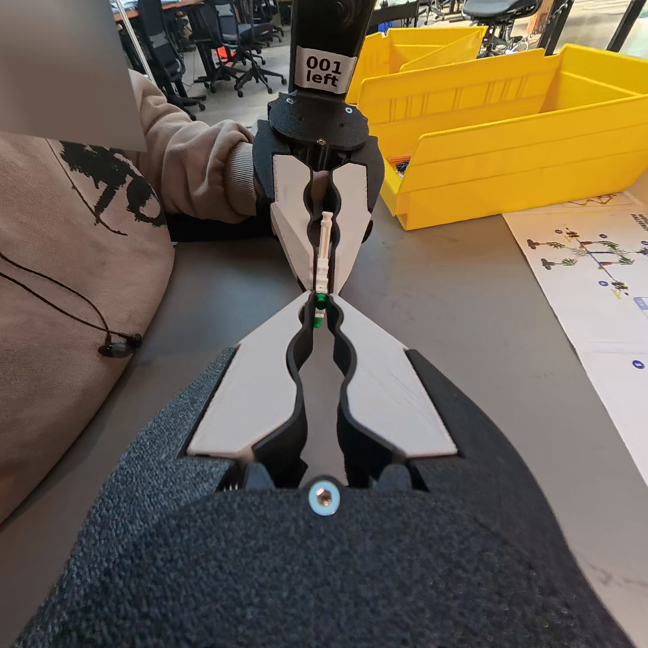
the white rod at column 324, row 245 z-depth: 158mm
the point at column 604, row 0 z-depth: 3532mm
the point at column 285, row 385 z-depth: 81mm
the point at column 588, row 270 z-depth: 254mm
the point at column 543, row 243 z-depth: 281mm
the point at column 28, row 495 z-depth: 182mm
